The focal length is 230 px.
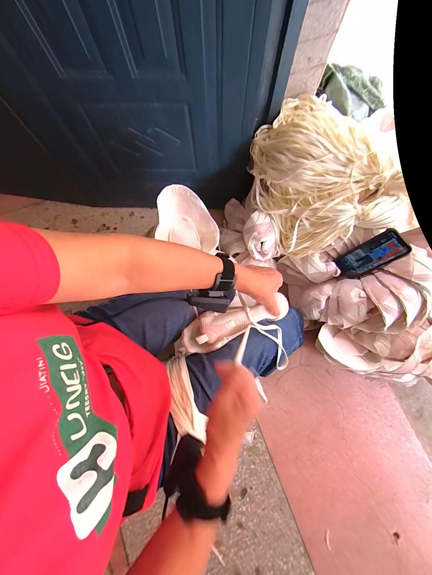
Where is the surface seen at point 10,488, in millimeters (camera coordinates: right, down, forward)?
(-131, 128, 146)

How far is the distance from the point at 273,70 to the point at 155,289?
609 millimetres

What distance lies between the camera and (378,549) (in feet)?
2.374

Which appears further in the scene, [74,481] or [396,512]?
[396,512]

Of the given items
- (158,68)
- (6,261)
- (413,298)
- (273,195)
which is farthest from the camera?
(273,195)

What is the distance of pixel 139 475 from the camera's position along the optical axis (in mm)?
314

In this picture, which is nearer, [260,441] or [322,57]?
[322,57]

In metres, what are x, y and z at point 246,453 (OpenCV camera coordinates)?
(0.104, 0.571, 0.790)

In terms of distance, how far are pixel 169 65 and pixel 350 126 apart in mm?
437

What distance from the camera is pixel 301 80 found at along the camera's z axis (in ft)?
2.080

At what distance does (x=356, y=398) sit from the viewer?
832 mm

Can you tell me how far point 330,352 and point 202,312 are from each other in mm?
426

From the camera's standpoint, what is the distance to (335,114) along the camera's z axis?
2.003ft

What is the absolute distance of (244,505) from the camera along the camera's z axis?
751 millimetres

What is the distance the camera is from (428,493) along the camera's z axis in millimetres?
759

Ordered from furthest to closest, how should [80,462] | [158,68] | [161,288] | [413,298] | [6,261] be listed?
[413,298], [158,68], [161,288], [80,462], [6,261]

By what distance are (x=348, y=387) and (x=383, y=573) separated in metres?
0.538

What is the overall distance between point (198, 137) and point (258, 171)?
20.6cm

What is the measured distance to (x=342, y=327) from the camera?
0.716 m

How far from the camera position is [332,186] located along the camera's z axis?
58.2 cm

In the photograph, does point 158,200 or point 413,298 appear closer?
point 158,200

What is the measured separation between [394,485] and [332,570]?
326mm

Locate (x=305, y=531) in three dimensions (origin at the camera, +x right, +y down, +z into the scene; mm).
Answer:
(288, 785, 735)
